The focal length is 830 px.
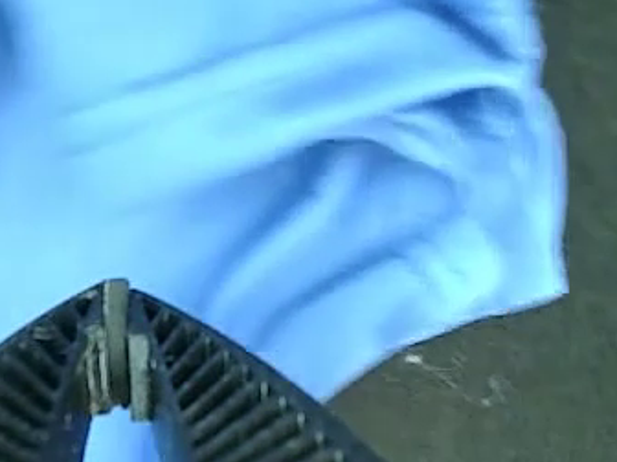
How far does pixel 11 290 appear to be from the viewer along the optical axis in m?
0.21

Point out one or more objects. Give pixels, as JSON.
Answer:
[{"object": "blue shirt", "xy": [180, 79]}]

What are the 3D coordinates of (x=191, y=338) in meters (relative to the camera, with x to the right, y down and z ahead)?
(-0.017, 0.016, 0.122)

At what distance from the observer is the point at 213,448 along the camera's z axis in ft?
0.32

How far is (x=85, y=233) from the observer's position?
0.688ft

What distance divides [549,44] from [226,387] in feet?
0.39

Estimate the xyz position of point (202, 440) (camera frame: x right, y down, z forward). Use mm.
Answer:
(-13, 25, 100)

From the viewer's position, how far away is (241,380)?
11.1 centimetres

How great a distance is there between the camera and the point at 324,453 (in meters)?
0.10

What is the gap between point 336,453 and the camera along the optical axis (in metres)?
0.10

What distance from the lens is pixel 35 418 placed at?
0.10 meters

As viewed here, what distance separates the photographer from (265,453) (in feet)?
0.32
